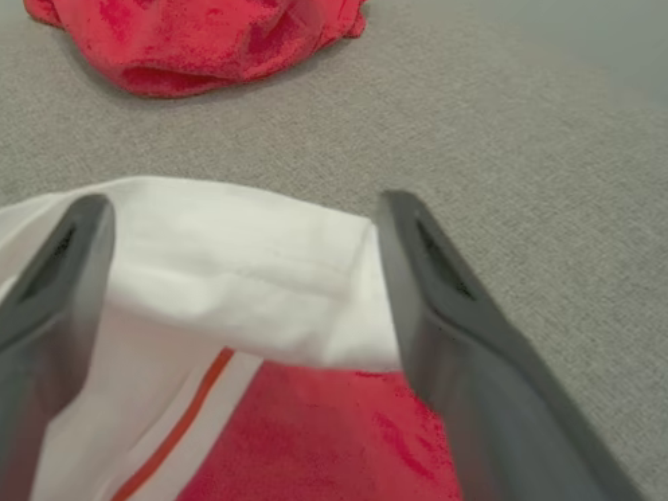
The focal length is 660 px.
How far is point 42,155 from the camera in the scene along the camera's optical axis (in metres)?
0.287

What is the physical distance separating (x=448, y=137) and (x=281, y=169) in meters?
0.091

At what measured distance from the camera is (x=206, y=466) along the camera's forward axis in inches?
7.42

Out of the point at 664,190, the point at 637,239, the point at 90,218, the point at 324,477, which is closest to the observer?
the point at 90,218

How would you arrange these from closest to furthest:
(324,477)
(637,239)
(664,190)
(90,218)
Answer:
(90,218), (324,477), (637,239), (664,190)

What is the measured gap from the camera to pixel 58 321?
0.257ft

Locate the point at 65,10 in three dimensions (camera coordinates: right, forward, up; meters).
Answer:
(-0.144, 0.330, 0.129)

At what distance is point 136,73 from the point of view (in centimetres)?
31.3

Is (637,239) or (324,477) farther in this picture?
(637,239)

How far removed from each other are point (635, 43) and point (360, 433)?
600mm

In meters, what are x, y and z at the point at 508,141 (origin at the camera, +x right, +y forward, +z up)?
(0.086, 0.347, 0.055)

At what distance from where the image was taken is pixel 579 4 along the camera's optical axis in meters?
0.692

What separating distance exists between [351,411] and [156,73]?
200 mm

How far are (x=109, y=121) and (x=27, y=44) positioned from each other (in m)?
0.101

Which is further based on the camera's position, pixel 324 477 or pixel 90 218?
pixel 324 477

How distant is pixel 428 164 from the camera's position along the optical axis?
32.1cm

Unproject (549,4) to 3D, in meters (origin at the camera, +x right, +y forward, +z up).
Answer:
(0.225, 0.716, 0.259)

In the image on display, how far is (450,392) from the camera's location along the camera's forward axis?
0.085m

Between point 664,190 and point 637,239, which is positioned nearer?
point 637,239

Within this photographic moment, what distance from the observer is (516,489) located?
70 millimetres

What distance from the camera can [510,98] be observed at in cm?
38.0

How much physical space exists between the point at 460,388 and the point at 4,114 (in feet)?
0.970

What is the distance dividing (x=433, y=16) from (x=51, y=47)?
0.253 meters
